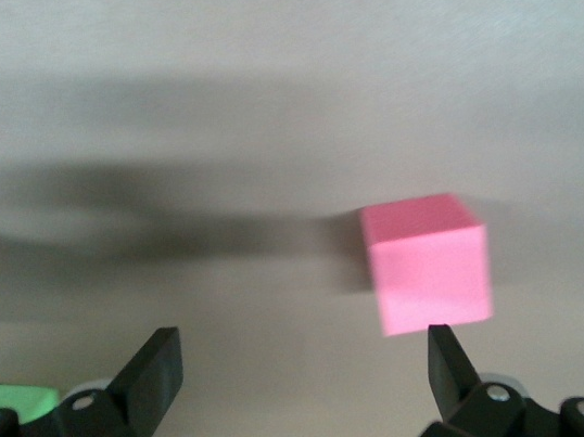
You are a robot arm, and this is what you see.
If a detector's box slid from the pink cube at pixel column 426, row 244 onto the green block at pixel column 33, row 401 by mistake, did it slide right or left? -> left
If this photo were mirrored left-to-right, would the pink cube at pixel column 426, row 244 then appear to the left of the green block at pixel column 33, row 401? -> yes
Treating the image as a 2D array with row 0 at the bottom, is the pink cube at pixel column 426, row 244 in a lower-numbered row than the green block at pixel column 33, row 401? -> no
